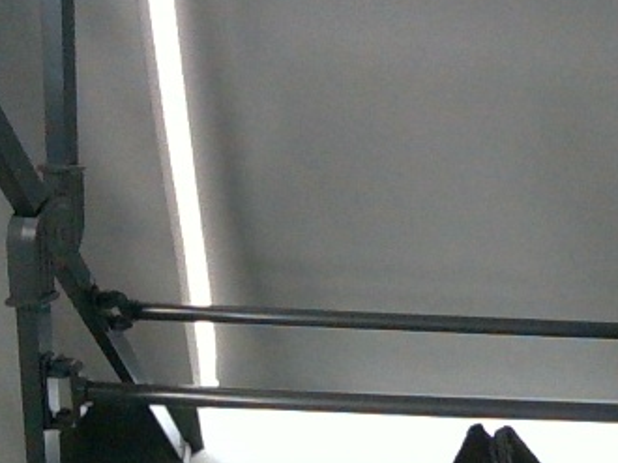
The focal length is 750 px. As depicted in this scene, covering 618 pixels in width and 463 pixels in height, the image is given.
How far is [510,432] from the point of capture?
0.299 ft

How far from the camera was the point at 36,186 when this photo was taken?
2.927ft

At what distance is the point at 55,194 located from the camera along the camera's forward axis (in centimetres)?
93.8

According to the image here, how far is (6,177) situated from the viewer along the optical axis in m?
0.84

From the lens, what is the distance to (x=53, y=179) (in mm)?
940

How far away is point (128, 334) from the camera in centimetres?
130.5

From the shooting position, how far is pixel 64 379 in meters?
0.96
